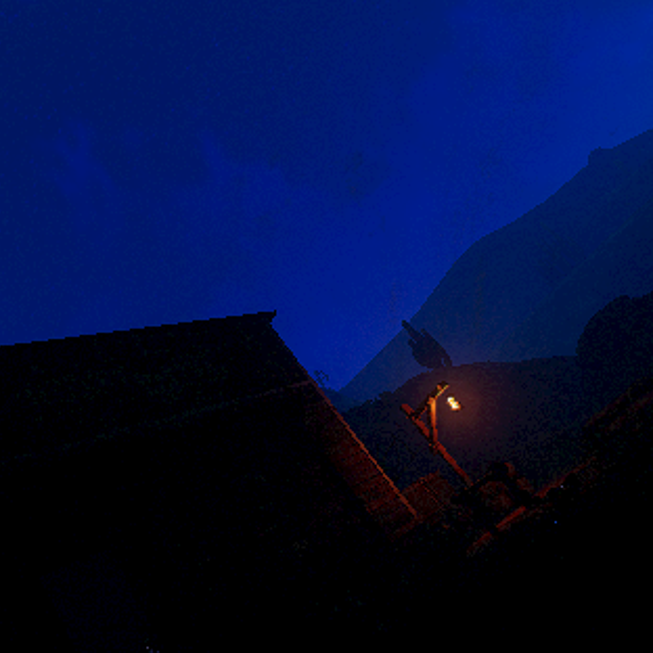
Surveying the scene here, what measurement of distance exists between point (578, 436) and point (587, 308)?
42.1 m

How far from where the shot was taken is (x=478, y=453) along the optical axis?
30.9 meters

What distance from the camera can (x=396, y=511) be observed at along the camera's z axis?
49.6 ft

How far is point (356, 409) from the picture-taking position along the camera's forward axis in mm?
35605

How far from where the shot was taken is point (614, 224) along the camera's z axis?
84.0m

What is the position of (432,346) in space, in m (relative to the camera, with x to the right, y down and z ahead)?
(6.21, 1.29, 42.30)

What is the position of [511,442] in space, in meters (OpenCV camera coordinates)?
(8.05, 5.24, 31.34)

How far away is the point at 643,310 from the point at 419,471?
11.5m

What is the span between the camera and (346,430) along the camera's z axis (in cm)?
1612

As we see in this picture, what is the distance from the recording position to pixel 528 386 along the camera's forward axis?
36.3m

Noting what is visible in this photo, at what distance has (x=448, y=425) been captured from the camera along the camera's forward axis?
32467 mm

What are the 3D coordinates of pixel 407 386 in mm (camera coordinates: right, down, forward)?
(4125, 3259, 36901)

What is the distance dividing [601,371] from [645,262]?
113ft

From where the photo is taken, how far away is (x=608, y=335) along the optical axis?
3168 centimetres

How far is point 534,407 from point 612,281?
3341cm

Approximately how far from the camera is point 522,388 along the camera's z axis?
118 ft
